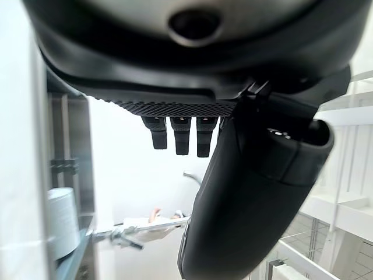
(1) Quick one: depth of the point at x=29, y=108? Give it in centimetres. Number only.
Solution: 18.6
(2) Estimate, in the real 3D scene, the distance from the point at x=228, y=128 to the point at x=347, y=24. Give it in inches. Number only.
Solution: 1.6
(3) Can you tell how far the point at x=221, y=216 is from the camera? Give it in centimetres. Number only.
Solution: 7.3
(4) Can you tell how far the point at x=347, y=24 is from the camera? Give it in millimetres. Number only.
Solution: 41
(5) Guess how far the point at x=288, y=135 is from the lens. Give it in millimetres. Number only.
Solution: 60
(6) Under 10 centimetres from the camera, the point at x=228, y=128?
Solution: yes
